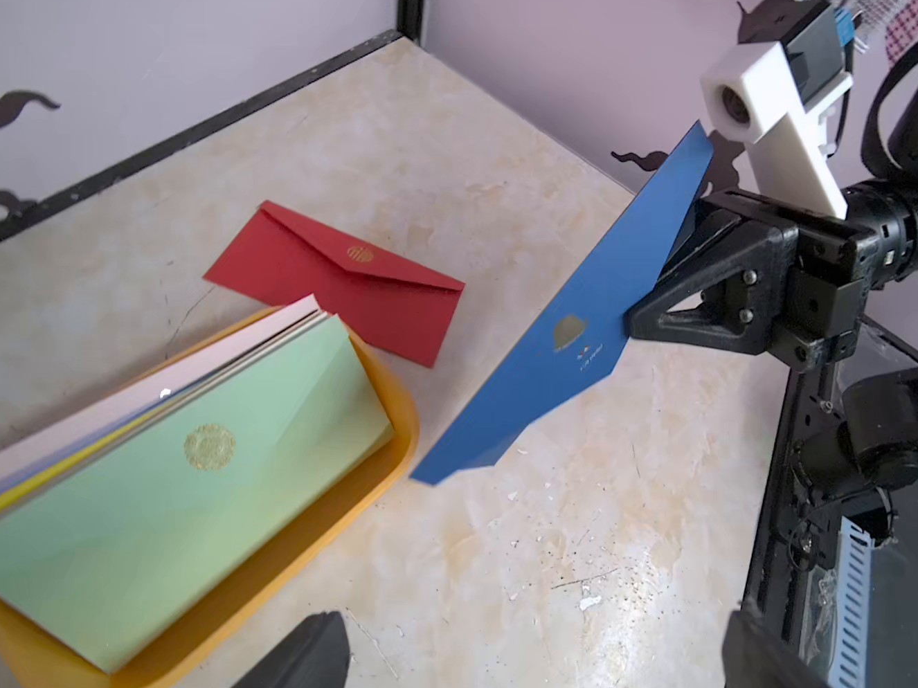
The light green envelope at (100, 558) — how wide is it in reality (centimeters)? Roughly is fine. 11 centimeters, roughly.
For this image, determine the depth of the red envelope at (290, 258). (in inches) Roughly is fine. Roughly 18 inches.
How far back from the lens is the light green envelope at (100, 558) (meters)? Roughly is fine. 0.27 meters.
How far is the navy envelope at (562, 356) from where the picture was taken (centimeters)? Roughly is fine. 25 centimeters.
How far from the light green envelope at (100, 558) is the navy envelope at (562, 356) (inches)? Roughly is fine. About 11 inches.
